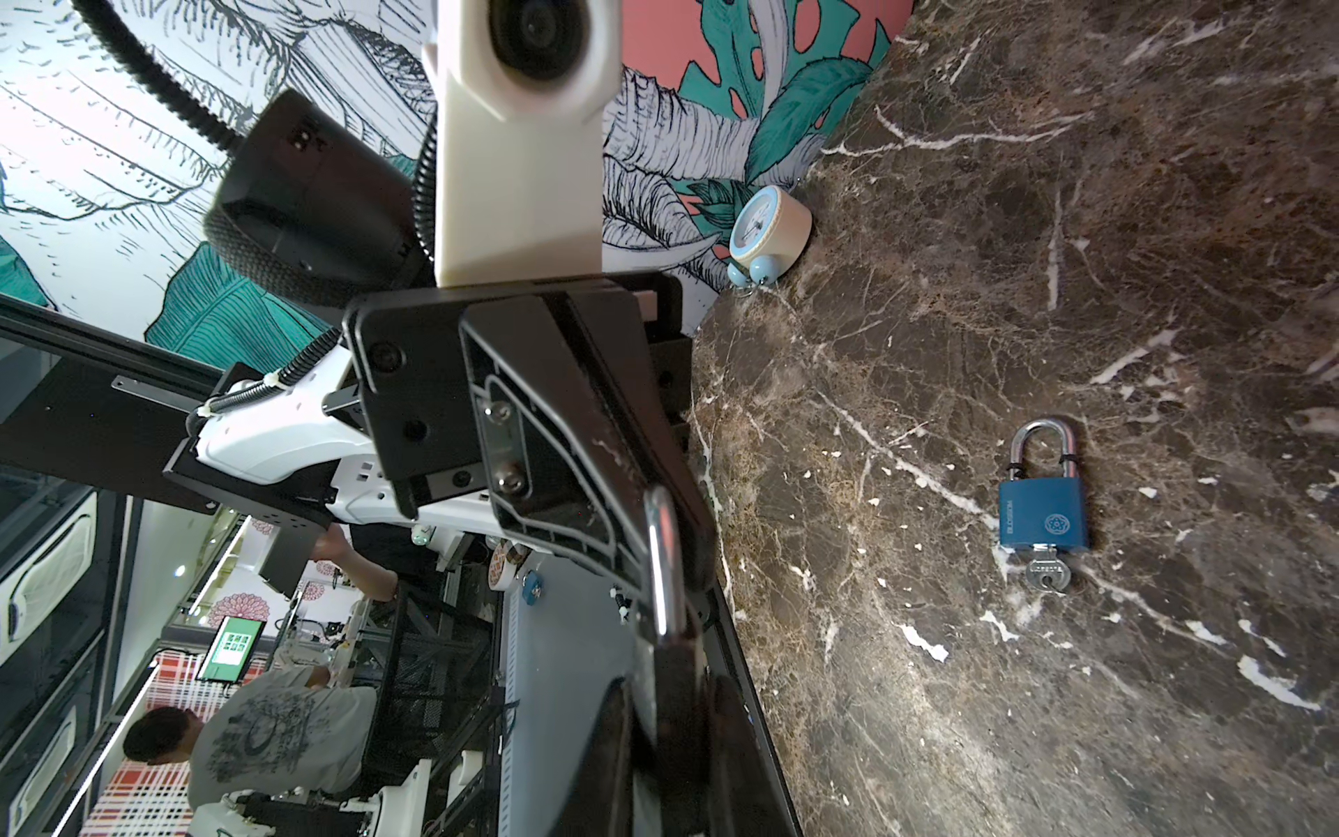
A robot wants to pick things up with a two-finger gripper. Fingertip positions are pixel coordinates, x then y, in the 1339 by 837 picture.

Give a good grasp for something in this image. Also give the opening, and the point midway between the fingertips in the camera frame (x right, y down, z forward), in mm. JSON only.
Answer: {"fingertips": [[986, 502], [1116, 501]], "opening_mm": 59, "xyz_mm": [211, 35, 259]}

